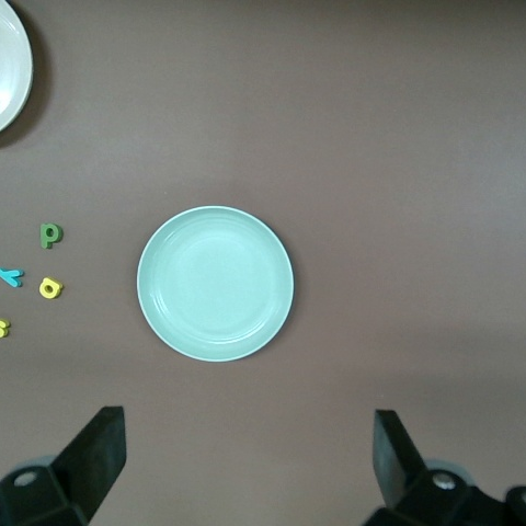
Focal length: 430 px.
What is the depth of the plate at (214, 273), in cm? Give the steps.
Actual size ≈ 19.8 cm
Opposite edges: (137, 283), (293, 283)
Size in the image = 293 − 137 = 156 px
Distance = focal length × actual size ÷ size in the image = 430 × 19.8 ÷ 156 = 54.6 cm
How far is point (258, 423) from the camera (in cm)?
58.0
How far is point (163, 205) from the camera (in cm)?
55.3
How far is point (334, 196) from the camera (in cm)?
54.5
